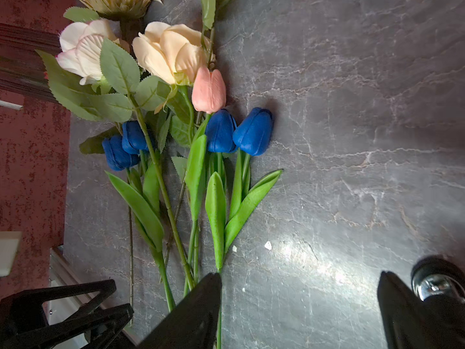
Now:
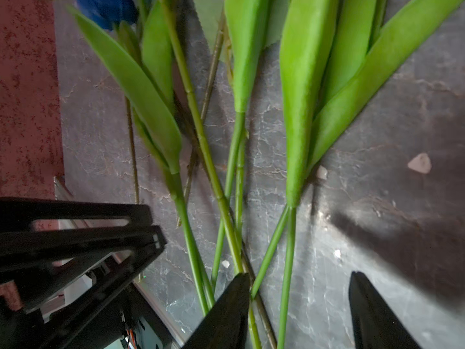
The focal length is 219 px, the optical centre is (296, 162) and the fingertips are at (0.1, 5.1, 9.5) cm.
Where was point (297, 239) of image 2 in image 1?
[226, 284]
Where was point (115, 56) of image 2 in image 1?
[128, 191]
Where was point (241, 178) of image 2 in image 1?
[196, 252]
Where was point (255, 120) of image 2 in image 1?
[204, 220]
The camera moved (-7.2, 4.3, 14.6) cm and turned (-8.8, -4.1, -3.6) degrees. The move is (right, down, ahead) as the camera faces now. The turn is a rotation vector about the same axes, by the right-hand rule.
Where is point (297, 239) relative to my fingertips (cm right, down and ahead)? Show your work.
Same point in image 1: (226, 284)
Lens distortion: small
With the camera's turn undone = (226, 284) rotated by (8.8, 4.1, 3.6) degrees = (241, 238)
Disparity in x = 241 − 297 = -56 px
Pixels from centre = 241 − 296 = -55 px
Depth = (focal length × move right − pixels from centre × move ahead) ÷ disparity = (219 × (-7.2) − (-55) × 14.6) ÷ (-56) = (-1576.8 − (-803)) ÷ (-56) = -773.8 ÷ (-56) = 13.8 cm
Right of the camera ≈ 0.0 cm
Down from the camera ≈ 4.6 cm
Offset = (right, down, depth) − fingertips = (0.0, 4.6, 13.8) − (0.1, 5.1, 9.5) = (-0.1, -0.5, 4.3) cm
Between the fingers? no
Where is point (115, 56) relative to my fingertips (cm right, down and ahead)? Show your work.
Same point in image 1: (128, 191)
Lens distortion: small, but non-square pixels can throw off triangulation
Depth by eye ≈ 14.2 cm
Right of the camera ≈ -11.8 cm
Down from the camera ≈ -6.4 cm
Offset = (right, down, depth) − fingertips = (-11.8, -6.4, 14.2) − (0.1, 5.1, 9.5) = (-11.9, -11.5, 4.7) cm
Between the fingers? no
